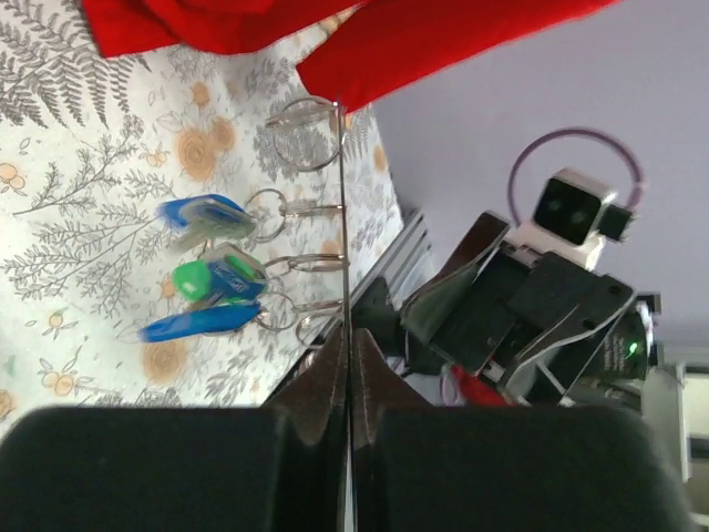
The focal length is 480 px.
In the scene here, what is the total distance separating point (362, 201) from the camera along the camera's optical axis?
0.675 metres

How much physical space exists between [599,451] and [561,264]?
304 millimetres

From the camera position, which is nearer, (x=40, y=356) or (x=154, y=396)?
(x=40, y=356)

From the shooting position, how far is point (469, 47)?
0.389 meters

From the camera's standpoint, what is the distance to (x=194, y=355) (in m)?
0.397

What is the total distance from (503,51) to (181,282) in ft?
1.768

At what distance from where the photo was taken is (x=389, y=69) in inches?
15.97

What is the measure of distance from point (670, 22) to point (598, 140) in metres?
0.160

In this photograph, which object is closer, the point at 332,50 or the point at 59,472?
the point at 59,472

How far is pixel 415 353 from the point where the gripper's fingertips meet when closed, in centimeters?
38.7

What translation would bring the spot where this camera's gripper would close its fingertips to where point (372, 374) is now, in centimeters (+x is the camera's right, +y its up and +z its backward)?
(0.4, -0.3, 4.8)

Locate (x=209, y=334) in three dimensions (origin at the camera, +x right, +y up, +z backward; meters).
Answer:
(-0.125, -0.059, -0.413)

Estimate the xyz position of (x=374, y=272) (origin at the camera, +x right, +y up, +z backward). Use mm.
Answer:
(30, -9, -691)

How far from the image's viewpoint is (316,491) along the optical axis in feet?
0.174

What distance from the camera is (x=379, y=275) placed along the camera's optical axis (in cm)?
70.4

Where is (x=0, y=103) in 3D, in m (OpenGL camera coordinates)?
(-0.211, 0.097, -0.284)

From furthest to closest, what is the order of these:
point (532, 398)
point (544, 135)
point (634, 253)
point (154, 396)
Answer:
point (634, 253) > point (544, 135) > point (154, 396) > point (532, 398)

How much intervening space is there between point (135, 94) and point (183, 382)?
228 mm

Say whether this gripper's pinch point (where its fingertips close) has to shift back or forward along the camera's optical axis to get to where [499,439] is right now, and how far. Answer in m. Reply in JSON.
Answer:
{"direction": "back", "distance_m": 0.117}

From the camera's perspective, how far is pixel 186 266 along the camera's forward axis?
396 millimetres

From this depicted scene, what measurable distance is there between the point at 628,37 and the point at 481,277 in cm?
48.1

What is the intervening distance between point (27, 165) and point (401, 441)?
33.7 cm

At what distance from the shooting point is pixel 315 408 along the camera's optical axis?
0.267ft

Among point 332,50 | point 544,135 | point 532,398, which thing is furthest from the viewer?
point 544,135

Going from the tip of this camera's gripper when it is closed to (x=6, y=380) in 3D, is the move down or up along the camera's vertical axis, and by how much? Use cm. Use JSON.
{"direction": "down", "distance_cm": 4.6}

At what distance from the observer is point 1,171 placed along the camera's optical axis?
282 millimetres

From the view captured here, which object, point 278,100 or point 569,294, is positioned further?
point 278,100
